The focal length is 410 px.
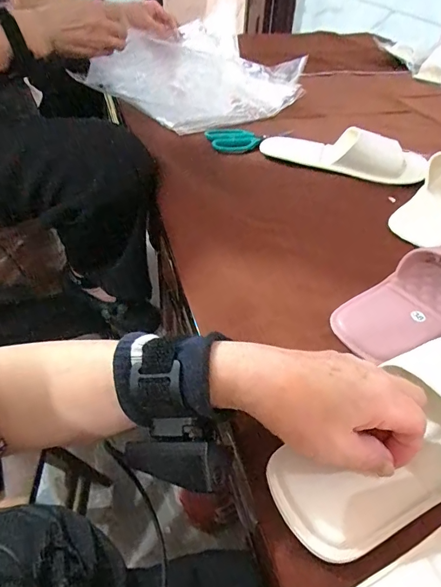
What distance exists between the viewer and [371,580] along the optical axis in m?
0.22

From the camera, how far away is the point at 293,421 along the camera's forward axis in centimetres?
22.0

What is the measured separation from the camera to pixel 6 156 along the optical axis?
70.3cm

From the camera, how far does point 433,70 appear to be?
40.97 inches

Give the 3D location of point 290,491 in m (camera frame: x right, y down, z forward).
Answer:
(0.043, 0.121, 0.246)

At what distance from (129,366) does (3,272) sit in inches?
26.31

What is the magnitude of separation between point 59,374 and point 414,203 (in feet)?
1.57

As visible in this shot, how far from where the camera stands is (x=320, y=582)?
22.3 centimetres

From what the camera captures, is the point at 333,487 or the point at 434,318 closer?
the point at 333,487

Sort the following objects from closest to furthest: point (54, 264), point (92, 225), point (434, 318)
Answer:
point (434, 318), point (92, 225), point (54, 264)

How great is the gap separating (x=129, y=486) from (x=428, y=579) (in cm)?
93.7

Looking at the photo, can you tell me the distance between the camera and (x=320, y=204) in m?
0.53

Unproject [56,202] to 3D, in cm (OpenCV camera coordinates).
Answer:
(-30.5, -17.0, 76.7)

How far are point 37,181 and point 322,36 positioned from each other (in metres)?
0.96

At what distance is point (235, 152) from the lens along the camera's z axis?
25.27 inches

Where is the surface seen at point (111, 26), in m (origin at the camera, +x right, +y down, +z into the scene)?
(-0.165, -0.406, 0.632)

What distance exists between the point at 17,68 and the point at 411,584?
0.83 m

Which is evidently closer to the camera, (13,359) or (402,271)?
(13,359)

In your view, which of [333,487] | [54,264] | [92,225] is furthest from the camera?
[54,264]

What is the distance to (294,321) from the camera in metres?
0.37

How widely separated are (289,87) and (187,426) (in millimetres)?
748

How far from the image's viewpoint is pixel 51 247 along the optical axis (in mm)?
801

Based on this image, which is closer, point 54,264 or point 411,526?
point 411,526
